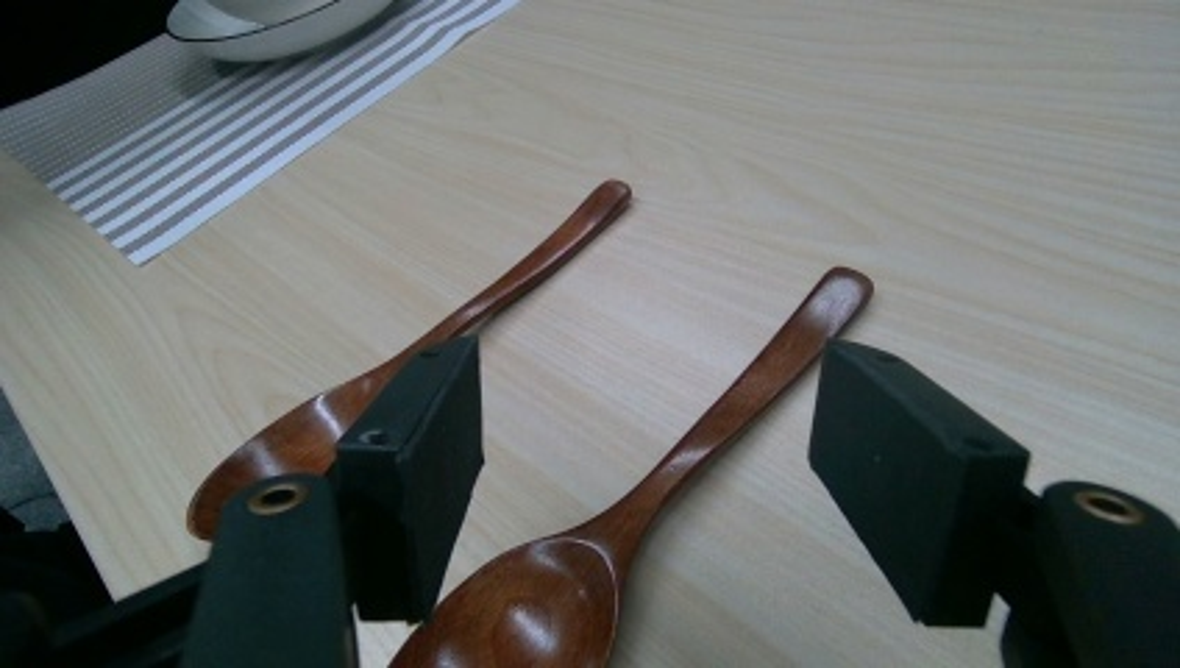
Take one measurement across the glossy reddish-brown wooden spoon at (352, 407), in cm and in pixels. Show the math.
Physical span ~ 17.3 cm
Edge pixels: (190, 525), (616, 216)
Span in the image = sqrt((616 - 190)**2 + (525 - 216)**2) = 526 px
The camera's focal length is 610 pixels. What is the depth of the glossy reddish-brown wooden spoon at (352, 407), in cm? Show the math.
Distance = focal length * physical span / span in the image = 610 * 17.3 / 526 = 20.1 cm
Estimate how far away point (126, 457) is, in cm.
21.5
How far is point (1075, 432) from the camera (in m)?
0.15
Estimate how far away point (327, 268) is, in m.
0.26
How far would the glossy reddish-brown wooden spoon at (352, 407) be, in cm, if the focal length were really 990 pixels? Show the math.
Distance = focal length * physical span / span in the image = 990 * 17.3 / 526 = 32.6 cm
